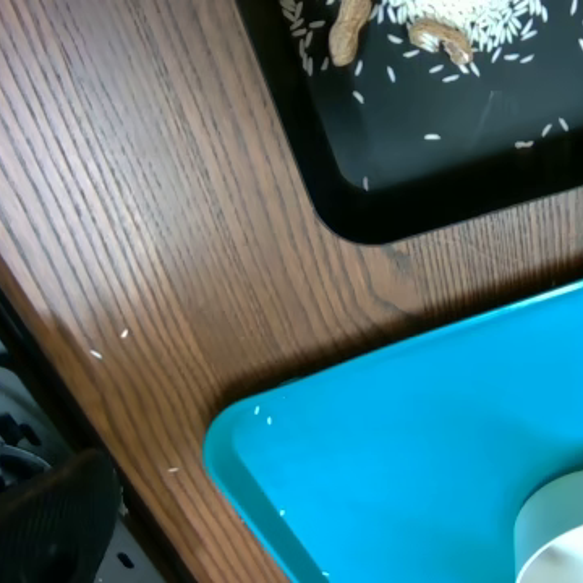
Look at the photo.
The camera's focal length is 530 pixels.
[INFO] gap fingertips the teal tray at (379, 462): 24cm
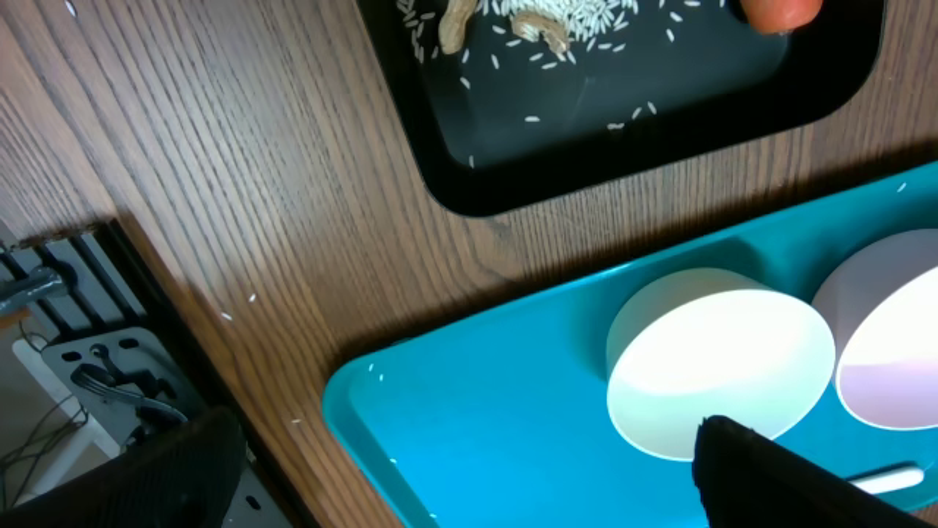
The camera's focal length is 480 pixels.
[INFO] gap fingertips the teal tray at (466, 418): 25cm
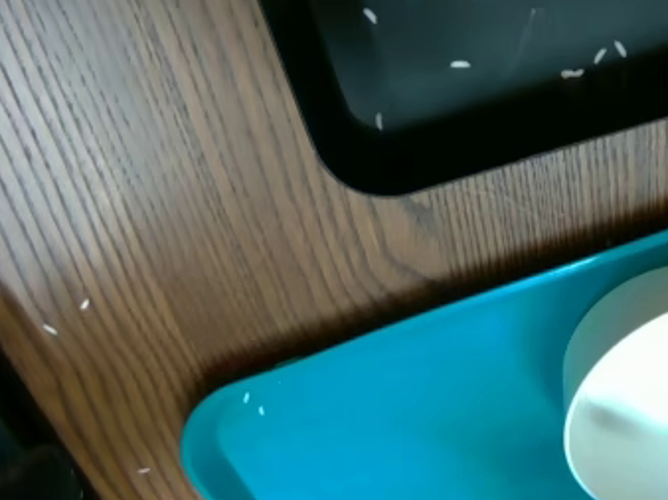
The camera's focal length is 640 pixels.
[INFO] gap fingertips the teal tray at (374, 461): 24cm
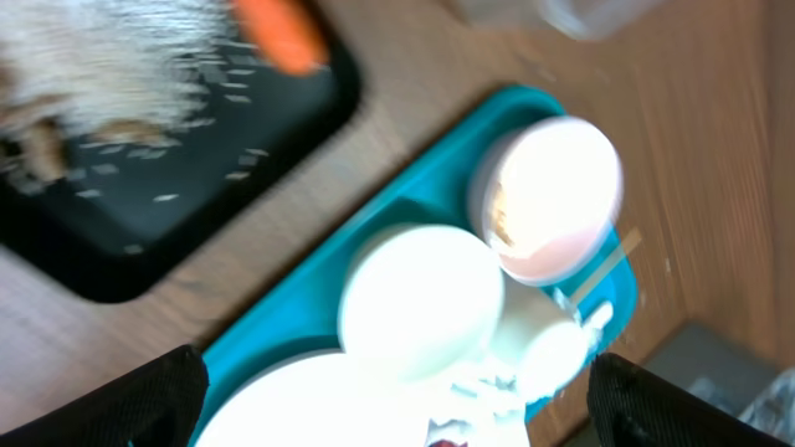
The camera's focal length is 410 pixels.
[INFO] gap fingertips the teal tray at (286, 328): 21cm
